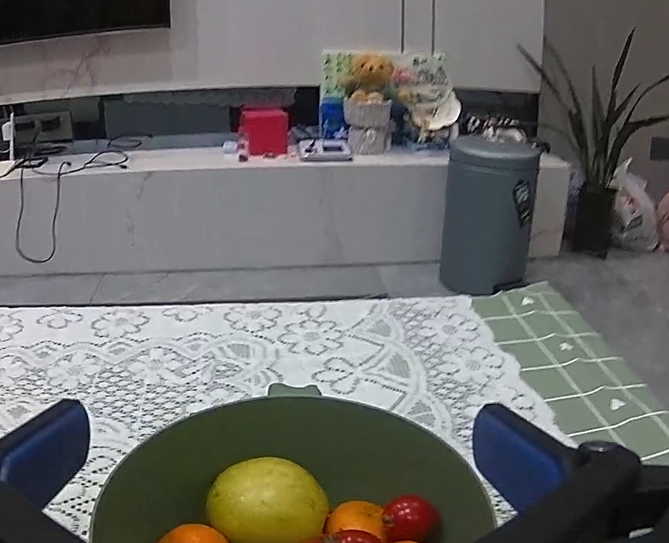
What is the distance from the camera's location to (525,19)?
1.788 metres

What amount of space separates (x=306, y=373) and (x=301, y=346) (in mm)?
47

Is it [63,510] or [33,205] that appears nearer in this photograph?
[63,510]

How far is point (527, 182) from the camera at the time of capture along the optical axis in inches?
58.11

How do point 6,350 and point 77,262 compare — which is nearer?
point 6,350

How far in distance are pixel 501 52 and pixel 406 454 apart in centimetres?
178.0

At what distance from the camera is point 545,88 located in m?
1.884

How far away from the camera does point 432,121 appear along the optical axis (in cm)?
178.1

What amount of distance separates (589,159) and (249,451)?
5.860 ft

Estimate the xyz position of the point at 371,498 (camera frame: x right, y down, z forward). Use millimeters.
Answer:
(24, 137, 343)

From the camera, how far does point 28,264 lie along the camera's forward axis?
5.287ft

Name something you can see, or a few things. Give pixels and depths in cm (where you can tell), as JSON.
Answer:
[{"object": "green bowl", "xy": [213, 438], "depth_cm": 33.8}, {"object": "low TV bench", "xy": [134, 207], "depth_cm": 160.1}, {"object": "white lace cloth", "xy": [149, 358]}, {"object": "yellow-green fruit", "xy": [266, 503], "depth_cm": 30.4}, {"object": "grey bin", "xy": [492, 211], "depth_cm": 149.9}, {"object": "green checked mat", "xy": [579, 358], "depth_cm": 54.8}]

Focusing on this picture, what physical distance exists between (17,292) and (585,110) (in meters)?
1.891

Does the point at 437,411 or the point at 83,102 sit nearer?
the point at 437,411

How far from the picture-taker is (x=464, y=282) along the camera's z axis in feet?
5.318

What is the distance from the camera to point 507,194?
4.823ft

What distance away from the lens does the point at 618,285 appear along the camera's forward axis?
66.54 inches

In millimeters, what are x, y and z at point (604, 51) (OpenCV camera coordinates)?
(959, -759, 1838)
